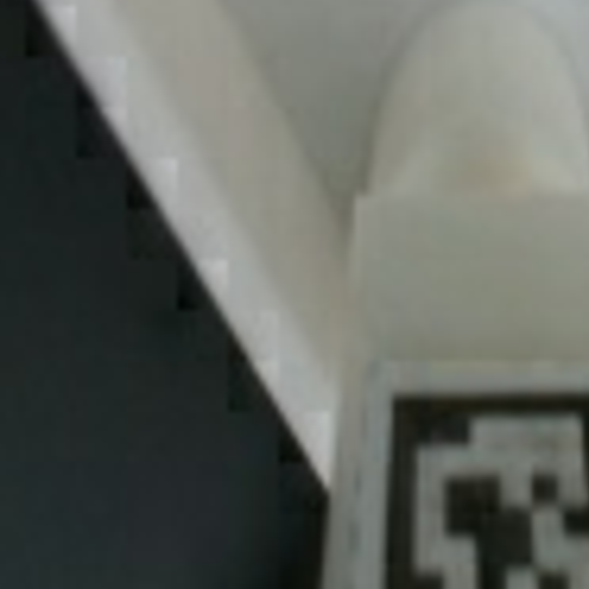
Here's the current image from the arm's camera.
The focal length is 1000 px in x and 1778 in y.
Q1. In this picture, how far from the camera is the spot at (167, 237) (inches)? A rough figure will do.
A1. 6 inches from the camera.

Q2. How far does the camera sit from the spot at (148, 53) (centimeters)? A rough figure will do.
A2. About 13 centimeters.

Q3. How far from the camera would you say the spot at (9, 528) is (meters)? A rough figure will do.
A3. About 0.18 meters.

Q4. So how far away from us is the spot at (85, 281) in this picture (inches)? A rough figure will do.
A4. The depth is 7 inches.

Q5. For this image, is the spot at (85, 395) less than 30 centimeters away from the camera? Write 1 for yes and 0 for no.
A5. 1

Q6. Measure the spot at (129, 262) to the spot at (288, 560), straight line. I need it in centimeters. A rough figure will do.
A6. approx 4 centimeters

